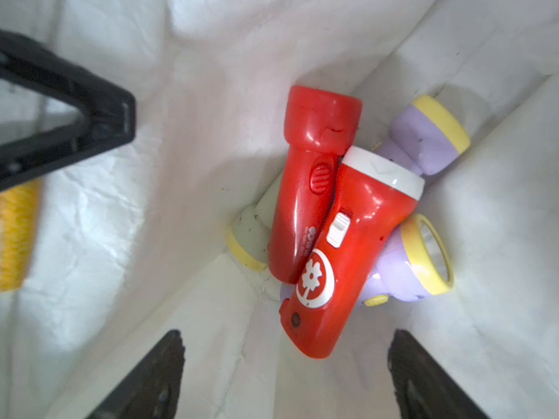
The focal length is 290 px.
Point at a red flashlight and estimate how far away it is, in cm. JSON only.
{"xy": [323, 114], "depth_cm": 15.5}
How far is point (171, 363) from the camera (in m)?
0.084
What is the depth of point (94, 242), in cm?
10.4
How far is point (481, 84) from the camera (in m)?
0.201
